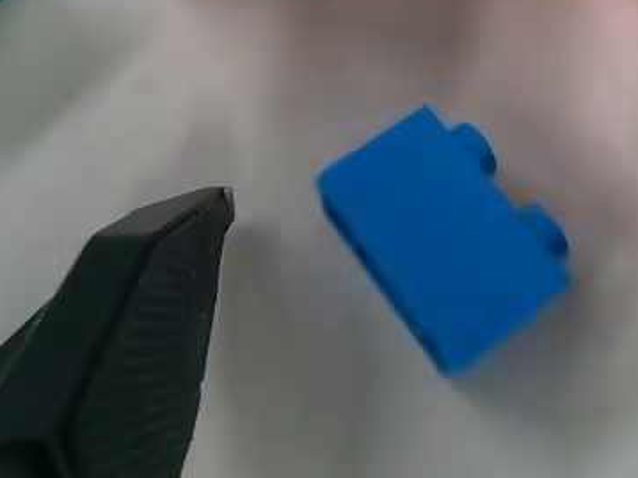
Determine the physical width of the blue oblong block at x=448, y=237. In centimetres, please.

2.1 cm.

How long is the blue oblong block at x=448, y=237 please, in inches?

1.3 in.

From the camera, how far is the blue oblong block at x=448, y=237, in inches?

3.7 in.

